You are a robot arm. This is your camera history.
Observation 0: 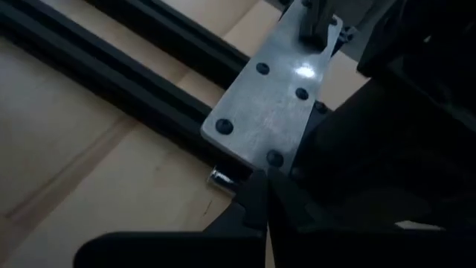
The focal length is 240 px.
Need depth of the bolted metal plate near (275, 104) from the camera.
About 142 mm.
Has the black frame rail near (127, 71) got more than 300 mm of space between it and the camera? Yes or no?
No
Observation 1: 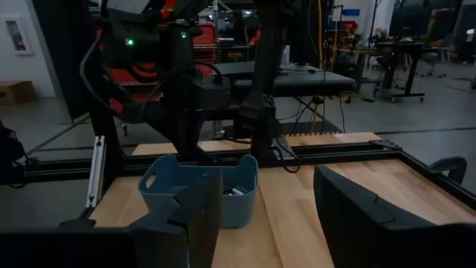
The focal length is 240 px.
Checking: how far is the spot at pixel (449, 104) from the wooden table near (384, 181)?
Close to 4263 mm.
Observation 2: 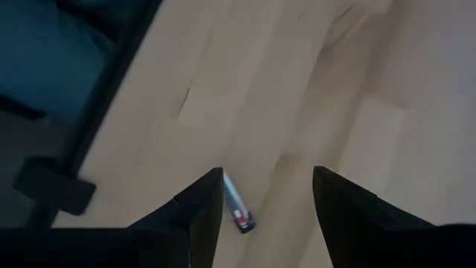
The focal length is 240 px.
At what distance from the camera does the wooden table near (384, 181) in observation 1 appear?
543 mm, roughly.
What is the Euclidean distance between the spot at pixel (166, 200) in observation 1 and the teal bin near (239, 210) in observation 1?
Roughly 117 mm.
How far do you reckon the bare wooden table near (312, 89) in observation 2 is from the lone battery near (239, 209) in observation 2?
Close to 119 mm.
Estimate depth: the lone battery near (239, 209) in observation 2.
193 mm or so.
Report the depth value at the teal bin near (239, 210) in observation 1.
It's 395 mm away.
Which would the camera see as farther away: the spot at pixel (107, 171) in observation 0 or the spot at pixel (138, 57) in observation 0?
the spot at pixel (138, 57) in observation 0
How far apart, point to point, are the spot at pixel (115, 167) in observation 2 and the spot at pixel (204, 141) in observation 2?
The distance is about 76 mm.
